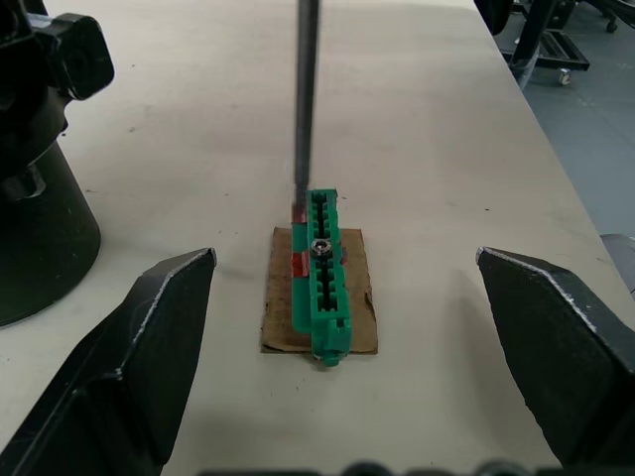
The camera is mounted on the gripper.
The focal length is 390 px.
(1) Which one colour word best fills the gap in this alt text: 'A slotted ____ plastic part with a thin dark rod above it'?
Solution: Green
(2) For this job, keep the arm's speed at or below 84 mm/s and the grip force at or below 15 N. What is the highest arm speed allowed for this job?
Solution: 84 mm/s
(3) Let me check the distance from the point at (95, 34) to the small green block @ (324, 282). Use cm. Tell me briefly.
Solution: About 6.5 centimeters, straight-line.
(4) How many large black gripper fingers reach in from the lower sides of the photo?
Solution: Two
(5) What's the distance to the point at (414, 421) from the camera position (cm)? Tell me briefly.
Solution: The point at (414, 421) sits about 8.1 centimeters away.
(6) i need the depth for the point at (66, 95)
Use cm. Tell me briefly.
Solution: Looks like 6.7 centimeters.
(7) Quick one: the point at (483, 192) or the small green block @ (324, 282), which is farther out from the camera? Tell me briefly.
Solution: The point at (483, 192) is further away.
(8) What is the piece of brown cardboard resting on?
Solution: A pale tabletop
